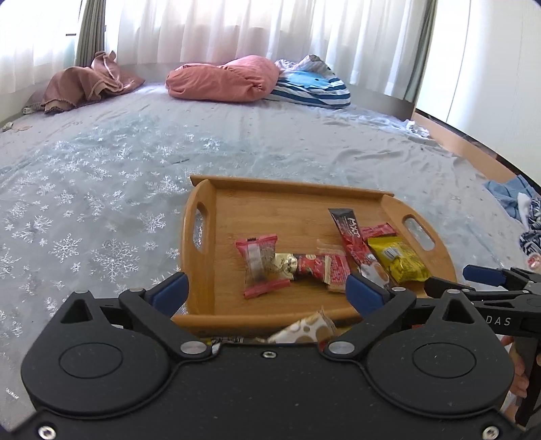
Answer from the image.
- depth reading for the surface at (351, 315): 0.213 m
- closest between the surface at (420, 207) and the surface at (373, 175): the surface at (420, 207)
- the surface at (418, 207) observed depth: 0.463 m
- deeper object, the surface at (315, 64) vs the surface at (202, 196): the surface at (315, 64)
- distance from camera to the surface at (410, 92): 1.497 m
